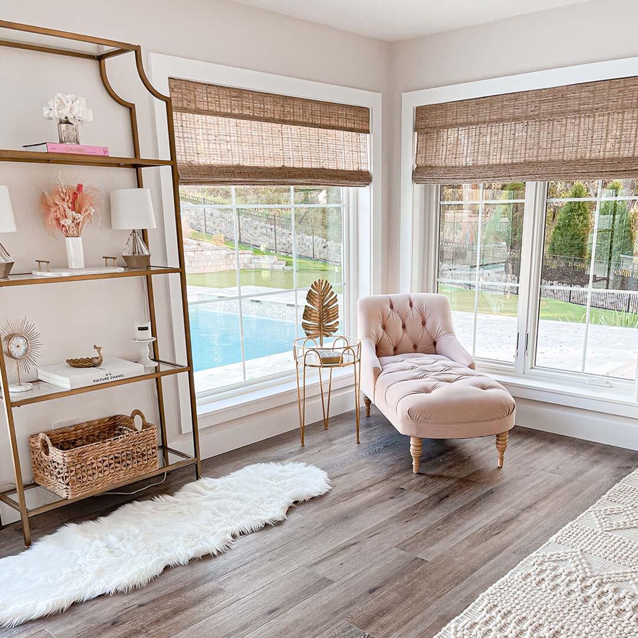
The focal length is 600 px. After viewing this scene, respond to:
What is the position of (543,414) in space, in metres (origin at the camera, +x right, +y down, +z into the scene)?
(1.43, 0.61, 3.85)

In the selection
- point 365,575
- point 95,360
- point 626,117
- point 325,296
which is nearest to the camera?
point 365,575

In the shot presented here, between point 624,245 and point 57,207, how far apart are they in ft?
10.1

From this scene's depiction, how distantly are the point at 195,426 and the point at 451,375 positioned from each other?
147cm

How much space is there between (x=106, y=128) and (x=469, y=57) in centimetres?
235

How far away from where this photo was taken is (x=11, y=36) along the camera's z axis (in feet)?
8.33

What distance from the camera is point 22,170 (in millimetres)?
2627

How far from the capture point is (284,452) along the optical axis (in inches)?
139

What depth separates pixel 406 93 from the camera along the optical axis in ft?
13.8

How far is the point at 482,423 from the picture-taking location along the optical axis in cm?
315

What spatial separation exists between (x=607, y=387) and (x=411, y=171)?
6.31ft

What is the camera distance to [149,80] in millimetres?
2984

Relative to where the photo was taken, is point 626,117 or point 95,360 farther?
point 626,117

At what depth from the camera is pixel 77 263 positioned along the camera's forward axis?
268 cm

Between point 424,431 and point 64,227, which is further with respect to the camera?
point 424,431

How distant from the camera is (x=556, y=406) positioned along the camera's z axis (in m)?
3.82

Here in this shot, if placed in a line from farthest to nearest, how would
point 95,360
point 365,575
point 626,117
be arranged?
point 626,117 > point 95,360 > point 365,575

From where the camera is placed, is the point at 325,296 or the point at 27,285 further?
the point at 325,296

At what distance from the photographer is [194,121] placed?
10.5 ft

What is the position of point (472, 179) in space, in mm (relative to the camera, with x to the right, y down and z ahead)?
(1008, -915, 3953)

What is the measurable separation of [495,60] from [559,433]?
93.3 inches

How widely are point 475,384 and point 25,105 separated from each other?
2.60m

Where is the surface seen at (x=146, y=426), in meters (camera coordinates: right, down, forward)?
(-0.85, 0.53, 2.99)
